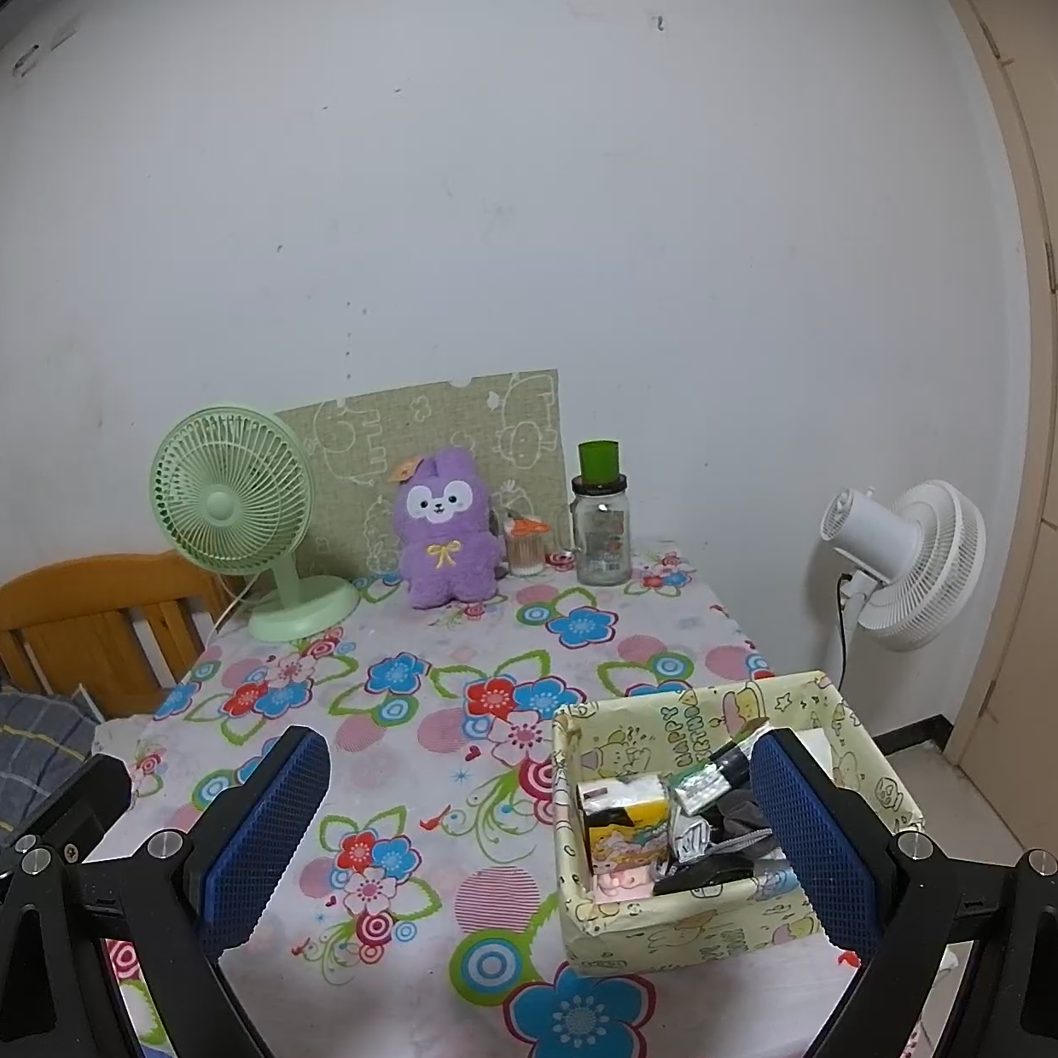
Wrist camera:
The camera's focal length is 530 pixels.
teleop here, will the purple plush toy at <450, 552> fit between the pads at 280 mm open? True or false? True.
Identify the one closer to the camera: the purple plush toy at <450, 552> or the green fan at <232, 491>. The green fan.
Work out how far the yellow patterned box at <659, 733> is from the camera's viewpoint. Roughly 343 mm.
